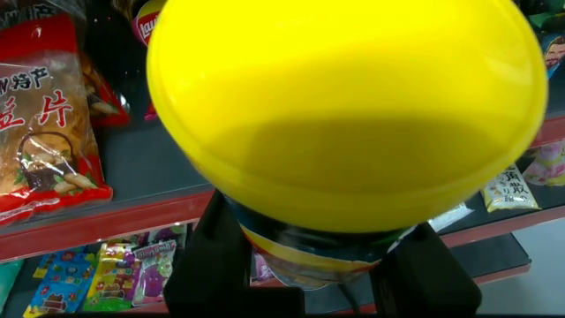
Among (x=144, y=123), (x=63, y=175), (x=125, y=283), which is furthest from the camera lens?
(x=125, y=283)

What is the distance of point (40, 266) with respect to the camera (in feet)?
2.509

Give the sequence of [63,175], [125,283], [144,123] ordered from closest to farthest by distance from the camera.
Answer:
[63,175]
[144,123]
[125,283]

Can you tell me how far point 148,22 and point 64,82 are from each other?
14.3 cm

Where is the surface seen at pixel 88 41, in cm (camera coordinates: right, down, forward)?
(-33.2, -21.0, 49.3)

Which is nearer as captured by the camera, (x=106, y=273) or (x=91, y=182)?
(x=91, y=182)

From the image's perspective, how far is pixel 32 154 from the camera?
1.191 ft

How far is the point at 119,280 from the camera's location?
2.341 feet

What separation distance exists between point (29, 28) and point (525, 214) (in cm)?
111.4

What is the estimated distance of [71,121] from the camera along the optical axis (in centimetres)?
38.3

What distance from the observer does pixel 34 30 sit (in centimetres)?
40.6

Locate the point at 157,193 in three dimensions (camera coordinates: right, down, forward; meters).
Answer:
(-0.161, 0.039, 0.373)

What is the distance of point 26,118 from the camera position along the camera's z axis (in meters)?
0.370

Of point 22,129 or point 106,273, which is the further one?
point 106,273

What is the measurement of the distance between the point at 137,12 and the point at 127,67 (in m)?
0.124

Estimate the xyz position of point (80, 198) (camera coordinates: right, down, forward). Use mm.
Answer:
(-261, 46, 372)

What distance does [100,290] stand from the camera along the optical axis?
70.3cm

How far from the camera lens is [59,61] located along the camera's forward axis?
15.87 inches

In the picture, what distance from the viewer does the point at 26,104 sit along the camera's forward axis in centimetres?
37.7

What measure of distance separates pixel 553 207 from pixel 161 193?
97.7 cm

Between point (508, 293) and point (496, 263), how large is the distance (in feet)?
0.399

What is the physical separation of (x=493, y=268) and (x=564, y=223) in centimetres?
47.9
